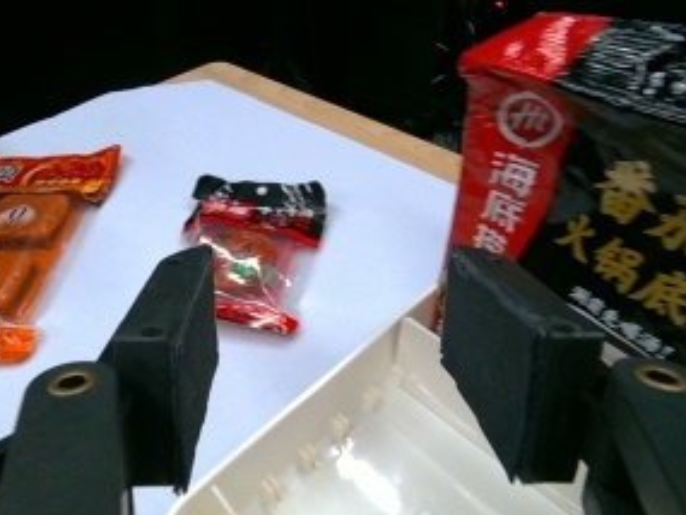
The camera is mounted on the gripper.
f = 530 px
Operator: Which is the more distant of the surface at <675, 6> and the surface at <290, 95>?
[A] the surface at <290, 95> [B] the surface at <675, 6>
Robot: B
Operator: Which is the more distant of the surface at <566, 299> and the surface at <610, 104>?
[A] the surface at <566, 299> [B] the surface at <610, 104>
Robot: A
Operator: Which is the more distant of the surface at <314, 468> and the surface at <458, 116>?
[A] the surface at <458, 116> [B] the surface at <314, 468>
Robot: A
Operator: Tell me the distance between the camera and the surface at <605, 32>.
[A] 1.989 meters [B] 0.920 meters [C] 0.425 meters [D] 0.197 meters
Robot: D
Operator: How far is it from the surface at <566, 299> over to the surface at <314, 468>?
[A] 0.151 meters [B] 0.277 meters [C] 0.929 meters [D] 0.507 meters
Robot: A
